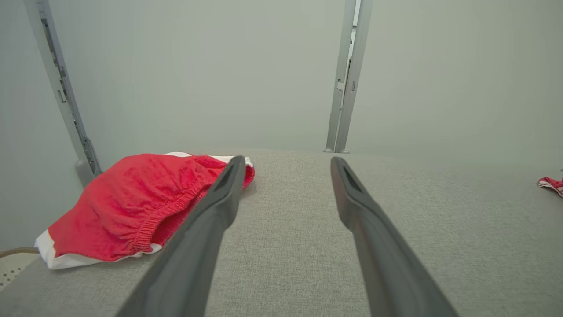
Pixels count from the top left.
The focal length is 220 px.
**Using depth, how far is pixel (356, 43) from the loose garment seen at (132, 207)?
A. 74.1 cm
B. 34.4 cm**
A

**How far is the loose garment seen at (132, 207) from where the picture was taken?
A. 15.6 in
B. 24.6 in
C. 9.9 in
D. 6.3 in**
C

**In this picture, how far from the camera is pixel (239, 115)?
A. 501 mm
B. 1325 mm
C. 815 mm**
C

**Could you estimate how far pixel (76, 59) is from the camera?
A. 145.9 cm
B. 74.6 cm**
B

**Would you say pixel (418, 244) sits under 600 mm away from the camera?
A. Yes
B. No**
A

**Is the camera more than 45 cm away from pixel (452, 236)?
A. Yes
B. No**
B

